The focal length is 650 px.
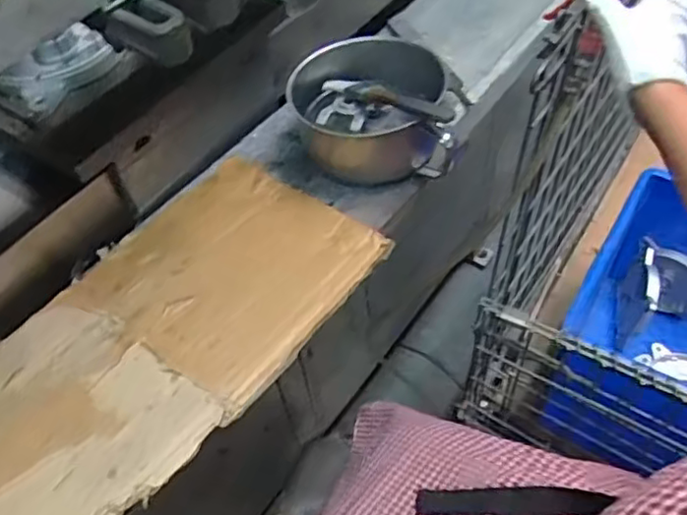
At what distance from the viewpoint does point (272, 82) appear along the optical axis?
2.296ft

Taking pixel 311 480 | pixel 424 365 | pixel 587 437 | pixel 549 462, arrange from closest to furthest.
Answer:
pixel 549 462 < pixel 587 437 < pixel 311 480 < pixel 424 365

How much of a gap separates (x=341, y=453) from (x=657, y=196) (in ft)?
2.24

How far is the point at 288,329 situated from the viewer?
1.756 ft

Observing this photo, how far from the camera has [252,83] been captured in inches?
27.22

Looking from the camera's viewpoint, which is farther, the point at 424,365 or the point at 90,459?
the point at 424,365

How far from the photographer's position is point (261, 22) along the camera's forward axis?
0.64 meters

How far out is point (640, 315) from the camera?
3.916 feet

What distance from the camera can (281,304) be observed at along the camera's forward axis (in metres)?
0.56

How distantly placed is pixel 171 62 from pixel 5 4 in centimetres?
10.6

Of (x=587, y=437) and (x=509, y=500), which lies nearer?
(x=509, y=500)

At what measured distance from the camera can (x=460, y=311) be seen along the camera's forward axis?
1.39m

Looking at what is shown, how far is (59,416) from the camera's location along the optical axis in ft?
1.64

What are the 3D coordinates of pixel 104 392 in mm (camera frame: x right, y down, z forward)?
(-184, 105, 505)

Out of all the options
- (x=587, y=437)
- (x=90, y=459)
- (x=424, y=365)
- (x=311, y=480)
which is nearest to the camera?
(x=90, y=459)

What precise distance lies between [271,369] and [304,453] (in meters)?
0.65

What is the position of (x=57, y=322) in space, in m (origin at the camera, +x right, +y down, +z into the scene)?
(-0.244, 0.056, 0.557)

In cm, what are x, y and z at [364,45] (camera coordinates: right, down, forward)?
(2.1, -20.8, 64.2)

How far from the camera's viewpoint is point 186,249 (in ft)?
1.95

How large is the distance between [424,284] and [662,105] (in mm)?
844

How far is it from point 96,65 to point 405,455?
0.47 metres

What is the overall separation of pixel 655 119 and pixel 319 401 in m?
0.72

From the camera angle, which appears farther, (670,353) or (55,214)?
(670,353)
